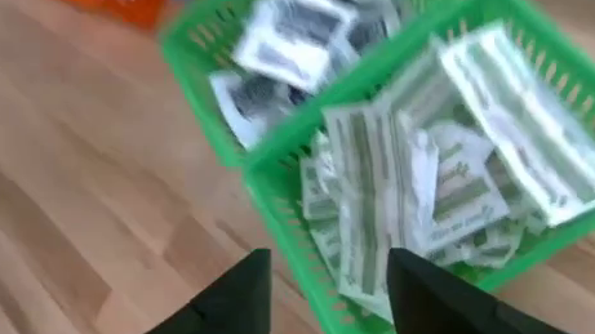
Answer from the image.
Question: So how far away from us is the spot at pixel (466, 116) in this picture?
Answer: 18.2 centimetres.

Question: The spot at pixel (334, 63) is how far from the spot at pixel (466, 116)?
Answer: 7.6 centimetres.

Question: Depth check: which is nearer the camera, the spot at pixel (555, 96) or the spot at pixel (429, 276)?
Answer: The spot at pixel (429, 276).

